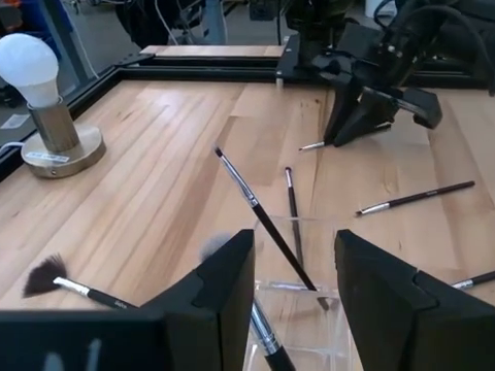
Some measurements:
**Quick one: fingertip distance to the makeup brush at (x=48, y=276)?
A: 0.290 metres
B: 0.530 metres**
A: 0.290 metres

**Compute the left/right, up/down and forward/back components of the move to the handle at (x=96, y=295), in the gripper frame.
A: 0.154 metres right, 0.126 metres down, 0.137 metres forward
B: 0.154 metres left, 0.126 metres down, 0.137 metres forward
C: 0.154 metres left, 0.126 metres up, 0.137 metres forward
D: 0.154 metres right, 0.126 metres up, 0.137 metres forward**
B: 0.154 metres left, 0.126 metres down, 0.137 metres forward

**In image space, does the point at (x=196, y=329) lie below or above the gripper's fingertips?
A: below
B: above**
A: below

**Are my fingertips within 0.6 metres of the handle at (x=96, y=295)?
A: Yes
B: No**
A: Yes

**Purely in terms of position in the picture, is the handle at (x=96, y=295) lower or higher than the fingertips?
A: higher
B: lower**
B: lower

